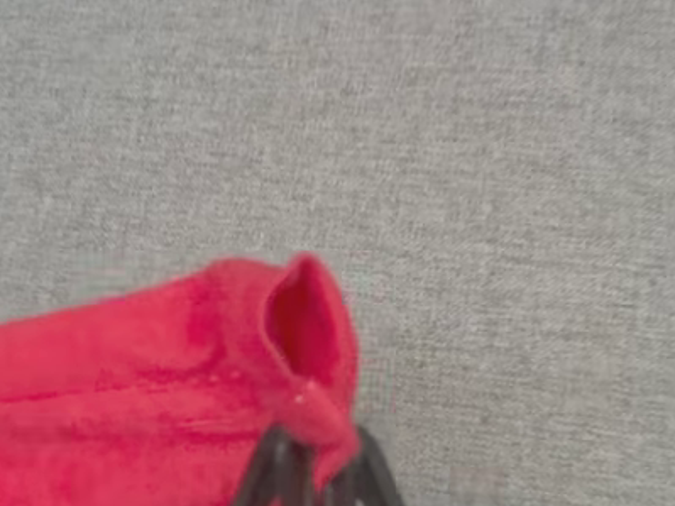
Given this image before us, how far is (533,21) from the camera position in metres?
0.202

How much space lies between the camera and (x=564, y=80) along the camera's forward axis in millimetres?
196

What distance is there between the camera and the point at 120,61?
216mm

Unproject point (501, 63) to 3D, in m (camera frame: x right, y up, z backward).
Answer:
(0.037, 0.042, -0.199)

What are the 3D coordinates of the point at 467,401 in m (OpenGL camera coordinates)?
(0.027, -0.031, -0.174)

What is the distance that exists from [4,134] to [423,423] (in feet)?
0.425

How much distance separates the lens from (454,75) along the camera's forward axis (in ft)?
0.657

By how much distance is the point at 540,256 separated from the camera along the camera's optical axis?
182 millimetres

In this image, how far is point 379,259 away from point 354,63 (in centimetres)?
5.0

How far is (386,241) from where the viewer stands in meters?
0.188

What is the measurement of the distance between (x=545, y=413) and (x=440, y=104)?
0.244 feet

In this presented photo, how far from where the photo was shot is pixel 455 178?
0.191 metres

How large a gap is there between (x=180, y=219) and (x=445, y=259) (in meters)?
0.063

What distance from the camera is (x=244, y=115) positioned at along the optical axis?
20.5 cm

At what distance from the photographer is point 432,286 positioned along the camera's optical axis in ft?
0.601

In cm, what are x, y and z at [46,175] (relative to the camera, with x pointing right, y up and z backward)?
(-7.3, 1.9, -20.9)
